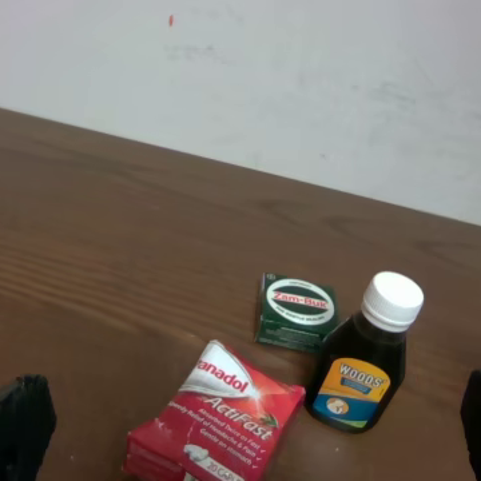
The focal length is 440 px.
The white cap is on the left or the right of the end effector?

Right

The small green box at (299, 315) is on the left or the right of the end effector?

Right

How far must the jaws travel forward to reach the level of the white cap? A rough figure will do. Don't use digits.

Five inches

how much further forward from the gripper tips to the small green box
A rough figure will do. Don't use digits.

Eight inches

